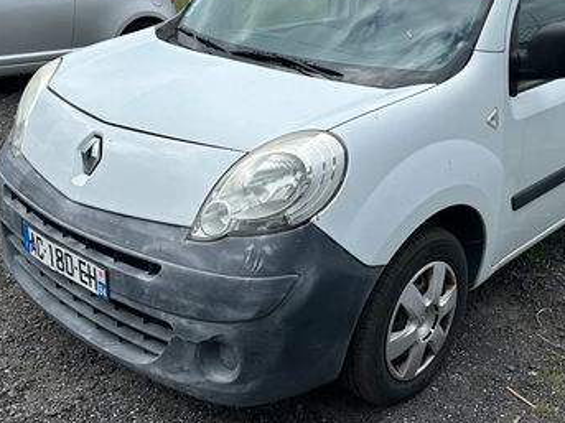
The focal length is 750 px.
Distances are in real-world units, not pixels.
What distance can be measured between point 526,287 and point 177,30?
210 centimetres

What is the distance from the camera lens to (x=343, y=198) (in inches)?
86.6

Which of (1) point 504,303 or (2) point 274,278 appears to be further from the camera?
(1) point 504,303

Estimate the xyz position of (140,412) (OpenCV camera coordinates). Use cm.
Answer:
(-49, 70, 272)

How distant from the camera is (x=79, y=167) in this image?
2.54m

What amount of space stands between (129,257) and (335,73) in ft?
3.23

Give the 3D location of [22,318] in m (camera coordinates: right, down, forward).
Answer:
(-1.08, 0.44, 3.28)

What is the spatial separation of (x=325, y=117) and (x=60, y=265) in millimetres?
1015

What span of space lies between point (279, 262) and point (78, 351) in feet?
4.13

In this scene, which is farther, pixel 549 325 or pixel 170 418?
pixel 549 325

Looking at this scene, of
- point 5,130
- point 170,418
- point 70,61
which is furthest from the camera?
point 5,130

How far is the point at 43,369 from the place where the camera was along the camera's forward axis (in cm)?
294

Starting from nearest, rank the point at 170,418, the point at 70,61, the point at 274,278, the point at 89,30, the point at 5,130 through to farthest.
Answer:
the point at 274,278, the point at 170,418, the point at 70,61, the point at 5,130, the point at 89,30

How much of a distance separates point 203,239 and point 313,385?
1.96 feet

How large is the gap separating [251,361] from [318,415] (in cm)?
59

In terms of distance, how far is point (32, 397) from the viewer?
2.79 m

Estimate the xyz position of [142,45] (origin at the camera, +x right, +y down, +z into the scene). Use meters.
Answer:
(-0.61, -0.73, 3.28)

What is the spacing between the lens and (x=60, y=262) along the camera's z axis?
2.57 meters

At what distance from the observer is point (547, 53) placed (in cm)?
264

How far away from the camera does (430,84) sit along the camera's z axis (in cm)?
254

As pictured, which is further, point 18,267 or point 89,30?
point 89,30

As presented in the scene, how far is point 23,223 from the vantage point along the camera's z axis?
273cm

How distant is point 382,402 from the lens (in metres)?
2.63
